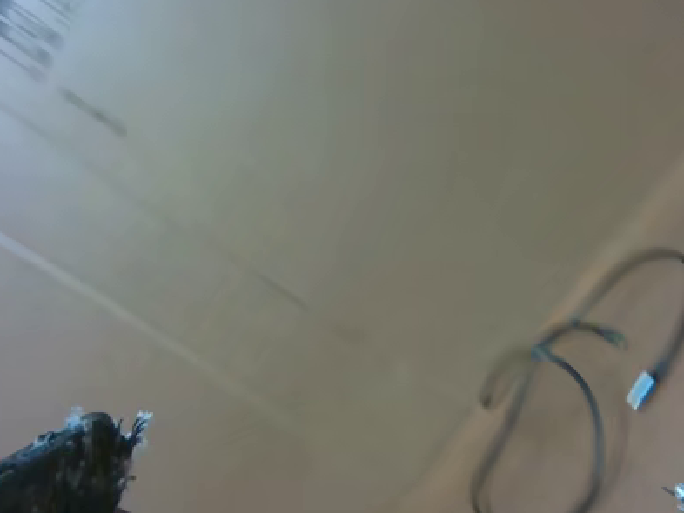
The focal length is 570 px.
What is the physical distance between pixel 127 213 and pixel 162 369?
0.193 m

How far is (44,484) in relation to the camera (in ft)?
0.260

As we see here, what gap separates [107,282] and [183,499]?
298 millimetres

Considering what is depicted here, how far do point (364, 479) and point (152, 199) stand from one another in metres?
0.426

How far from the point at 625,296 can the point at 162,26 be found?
54.3 cm

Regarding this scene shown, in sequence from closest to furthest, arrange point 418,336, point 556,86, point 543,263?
point 556,86
point 543,263
point 418,336

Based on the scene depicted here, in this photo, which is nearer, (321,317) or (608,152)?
(608,152)

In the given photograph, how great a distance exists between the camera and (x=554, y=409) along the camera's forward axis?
519 millimetres

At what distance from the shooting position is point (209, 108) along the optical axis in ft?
2.052

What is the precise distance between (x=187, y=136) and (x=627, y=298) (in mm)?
487

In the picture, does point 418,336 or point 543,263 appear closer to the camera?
point 543,263

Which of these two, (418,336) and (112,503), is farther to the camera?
(418,336)

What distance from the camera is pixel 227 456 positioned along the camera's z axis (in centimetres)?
73.9

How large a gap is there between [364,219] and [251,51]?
0.708 ft

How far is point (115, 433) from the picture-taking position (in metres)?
0.096

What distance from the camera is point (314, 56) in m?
0.598

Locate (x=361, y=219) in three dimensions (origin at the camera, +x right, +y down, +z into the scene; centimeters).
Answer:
(2.4, -4.1, 64.0)

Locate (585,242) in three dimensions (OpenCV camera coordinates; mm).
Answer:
(278, -16, 615)

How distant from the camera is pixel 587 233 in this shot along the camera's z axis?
61.2cm

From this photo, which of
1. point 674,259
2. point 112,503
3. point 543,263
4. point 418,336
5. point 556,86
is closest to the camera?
point 112,503

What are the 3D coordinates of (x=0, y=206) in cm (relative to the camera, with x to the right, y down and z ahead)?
(-37.8, -5.7, 68.1)

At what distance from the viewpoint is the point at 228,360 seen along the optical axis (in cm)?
70.4

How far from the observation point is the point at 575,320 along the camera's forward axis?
57.5cm
